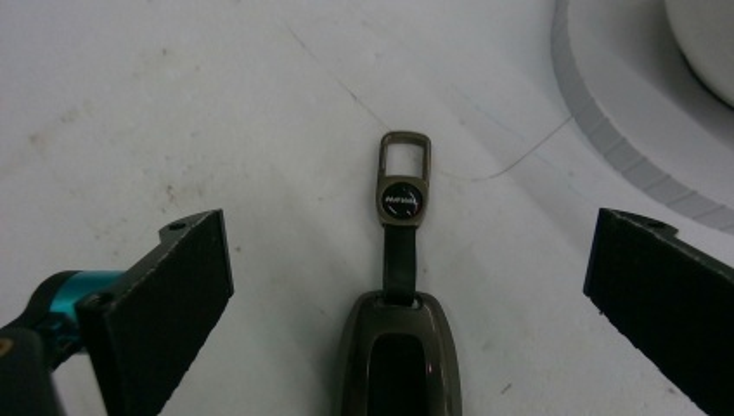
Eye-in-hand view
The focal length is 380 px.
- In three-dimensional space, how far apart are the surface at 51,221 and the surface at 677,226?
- 25.7 cm.
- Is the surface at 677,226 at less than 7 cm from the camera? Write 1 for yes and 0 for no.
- 0
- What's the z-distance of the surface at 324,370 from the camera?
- 13.5 cm.
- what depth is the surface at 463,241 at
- 14.9 cm.
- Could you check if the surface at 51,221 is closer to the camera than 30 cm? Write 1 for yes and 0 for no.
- 1
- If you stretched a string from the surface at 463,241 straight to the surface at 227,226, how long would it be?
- 9.6 cm.
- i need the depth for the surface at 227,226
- 15.4 cm.
